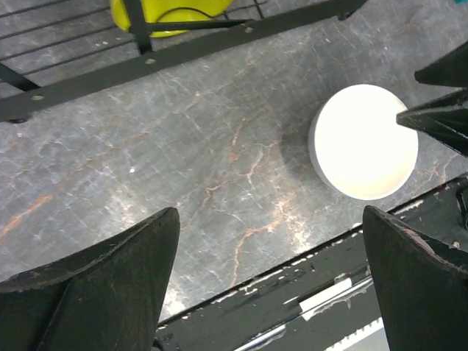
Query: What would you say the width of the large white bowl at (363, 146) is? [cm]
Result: 12.0cm or so.
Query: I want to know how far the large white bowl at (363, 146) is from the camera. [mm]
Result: About 358mm.
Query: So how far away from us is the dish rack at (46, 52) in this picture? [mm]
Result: Around 308mm.
